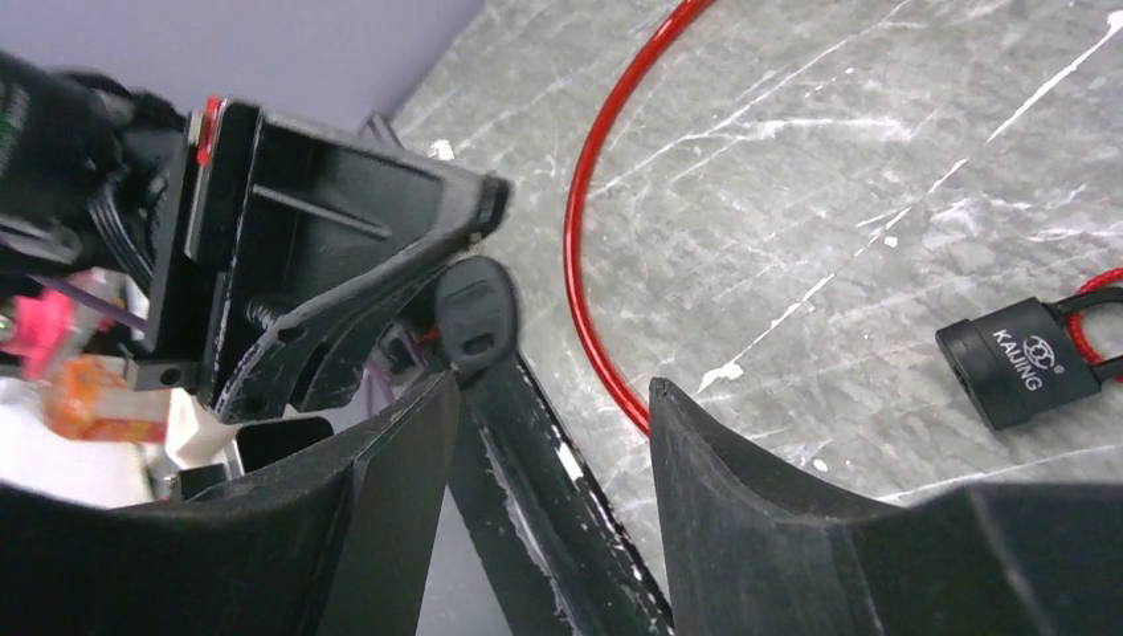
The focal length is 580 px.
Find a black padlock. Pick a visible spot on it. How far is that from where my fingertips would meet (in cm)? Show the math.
Where the fingertips would meet: pixel (549, 387), depth ≈ 14.9 cm
Black padlock: pixel (1019, 365), depth ≈ 28.0 cm
Forward = object depth − fingertip depth = 28.0 − 14.9 = 13.1 cm
Right of the fingertips ≈ 22.6 cm
Down from the fingertips ≈ 0.6 cm
Distance = √(forward² + right² + down²) = √(13.1² + 22.6² + 0.6²) = 26.1 cm
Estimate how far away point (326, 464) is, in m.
0.09
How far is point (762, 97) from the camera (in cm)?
42.3
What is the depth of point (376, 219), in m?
0.16
